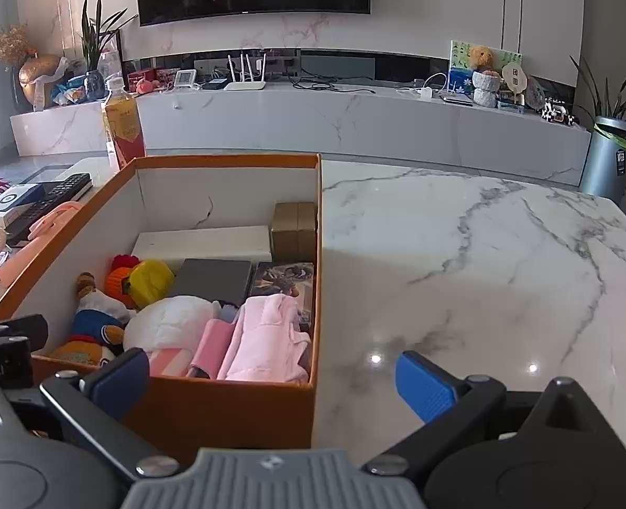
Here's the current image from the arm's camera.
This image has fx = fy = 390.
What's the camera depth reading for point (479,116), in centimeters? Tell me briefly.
Maybe 165.7 cm.

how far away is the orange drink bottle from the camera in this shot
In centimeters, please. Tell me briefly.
Roughly 61.2 cm.

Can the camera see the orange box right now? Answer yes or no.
yes

